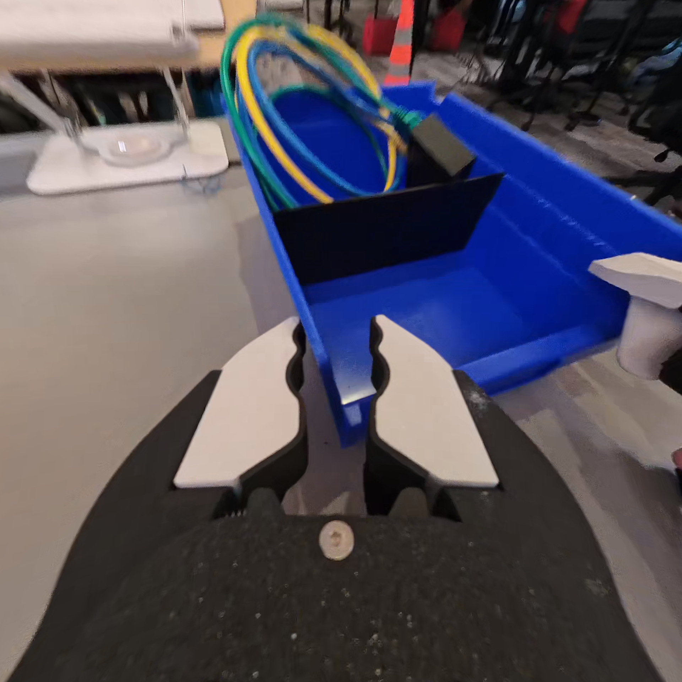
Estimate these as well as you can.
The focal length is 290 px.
Roughly how far is point column 539, row 119 from point column 668, row 469 in the actual scene?
roughly 320.9 centimetres
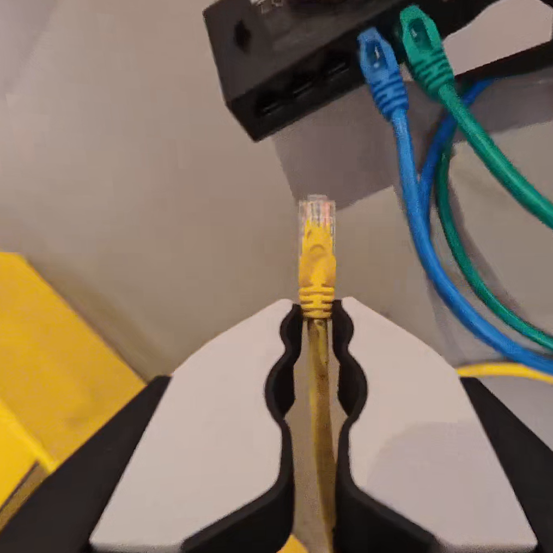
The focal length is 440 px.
Roughly how far is point column 497, row 0 from point column 68, row 288 in the actual scene?
roughly 27.3 centimetres
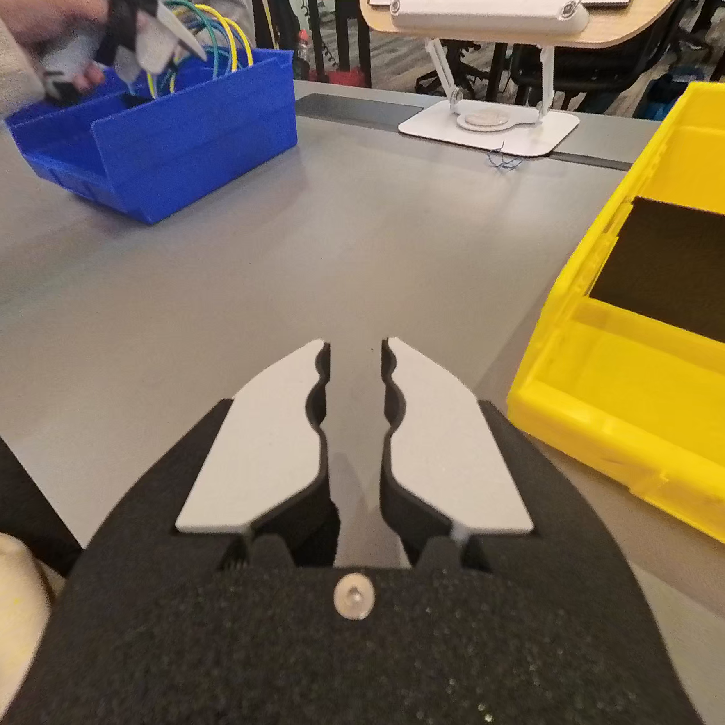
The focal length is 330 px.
Roughly how far is point column 51, row 478 from point column 723, row 669 in the actual scene?
roughly 34.3 centimetres
